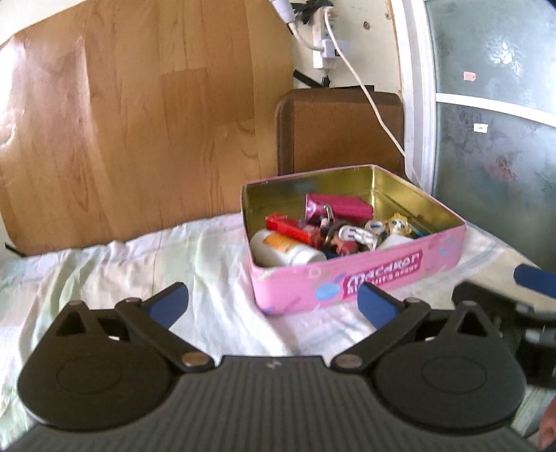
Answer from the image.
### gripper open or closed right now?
Open, jaws apart

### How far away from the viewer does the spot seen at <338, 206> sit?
36.9 cm

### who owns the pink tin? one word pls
Unknown

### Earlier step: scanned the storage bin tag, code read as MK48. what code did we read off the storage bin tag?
The storage bin tag code was MK48.

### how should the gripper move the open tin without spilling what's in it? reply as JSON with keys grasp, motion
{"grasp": "hold a side wall firmly without crushing it", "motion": "keep it level and move slowly"}

